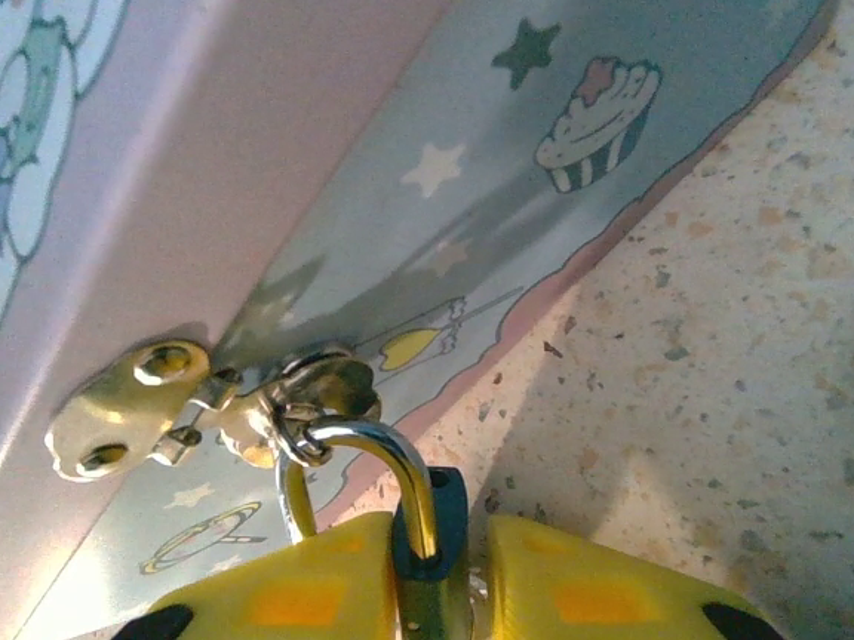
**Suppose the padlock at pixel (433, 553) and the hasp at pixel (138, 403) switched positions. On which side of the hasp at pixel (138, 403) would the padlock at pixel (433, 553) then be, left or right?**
left

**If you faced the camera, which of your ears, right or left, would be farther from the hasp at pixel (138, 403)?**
left

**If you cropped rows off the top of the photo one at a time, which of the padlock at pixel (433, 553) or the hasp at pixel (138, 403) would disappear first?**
the hasp

